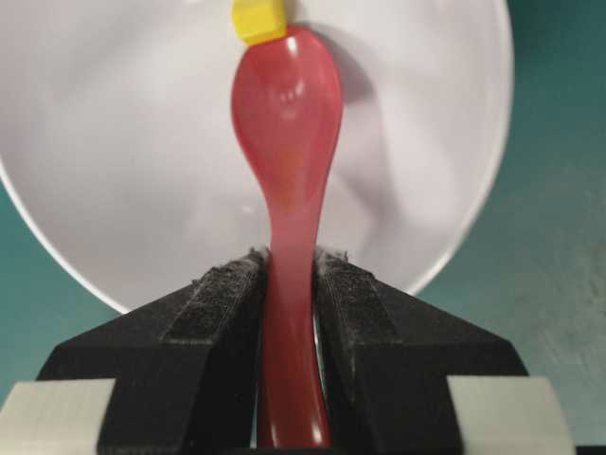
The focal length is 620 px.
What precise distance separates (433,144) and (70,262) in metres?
0.12

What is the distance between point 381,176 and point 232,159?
0.06m

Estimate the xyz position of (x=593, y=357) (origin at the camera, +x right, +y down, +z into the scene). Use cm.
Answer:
(11.1, 4.6, 23.1)

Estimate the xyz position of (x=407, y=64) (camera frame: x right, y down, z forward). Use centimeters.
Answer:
(3.3, -5.3, 18.9)

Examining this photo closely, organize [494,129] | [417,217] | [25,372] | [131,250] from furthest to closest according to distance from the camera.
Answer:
[25,372]
[131,250]
[417,217]
[494,129]

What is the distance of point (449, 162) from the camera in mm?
173

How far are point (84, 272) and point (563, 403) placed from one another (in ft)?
0.61

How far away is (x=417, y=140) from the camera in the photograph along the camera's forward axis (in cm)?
18.9

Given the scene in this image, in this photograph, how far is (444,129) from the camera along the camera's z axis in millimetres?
177

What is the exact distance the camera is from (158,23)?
20.8 centimetres

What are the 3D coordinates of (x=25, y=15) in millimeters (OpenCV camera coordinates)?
(-82, -66, 184)

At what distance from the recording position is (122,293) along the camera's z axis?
0.637ft

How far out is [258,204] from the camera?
0.22 meters

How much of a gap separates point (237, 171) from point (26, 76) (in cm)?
7.4

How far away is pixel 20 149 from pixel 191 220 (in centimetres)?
5.9

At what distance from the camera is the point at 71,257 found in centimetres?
19.2

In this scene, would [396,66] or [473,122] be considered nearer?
[473,122]

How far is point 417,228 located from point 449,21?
0.06 m

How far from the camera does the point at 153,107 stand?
0.22 m

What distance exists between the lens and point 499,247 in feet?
0.74

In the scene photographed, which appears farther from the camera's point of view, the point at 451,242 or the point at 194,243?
the point at 194,243

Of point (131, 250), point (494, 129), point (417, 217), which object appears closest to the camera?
point (494, 129)
